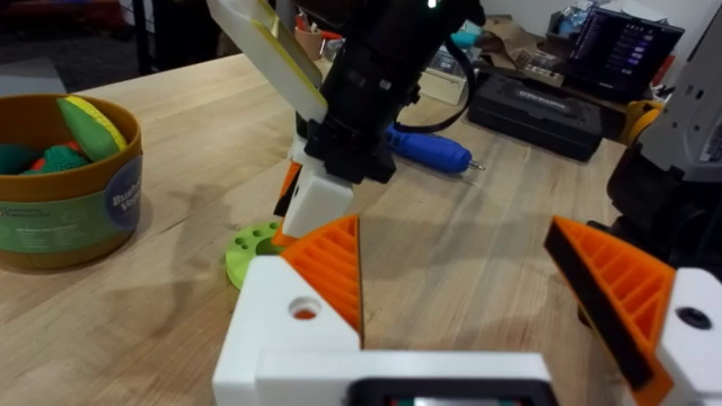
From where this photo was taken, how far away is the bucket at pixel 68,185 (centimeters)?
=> 29.0
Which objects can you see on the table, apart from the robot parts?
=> A brown tub of colourful items, a green ring-shaped object, a blue-handled tool, a black case and background clutter.
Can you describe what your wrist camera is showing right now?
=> I'm looking over a light wooden table, with my white and orange gripper fingers in the foreground and another robot arm reaching down to a green ring-shaped object with holes. A brown tub of colourful items sits on the left. Further back there is a blue-handled tool, a black case and some clutter around a dark screen.
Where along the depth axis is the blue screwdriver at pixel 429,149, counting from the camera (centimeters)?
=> 60.0
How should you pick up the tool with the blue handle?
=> By its handle, keeping clear of the metal tip.
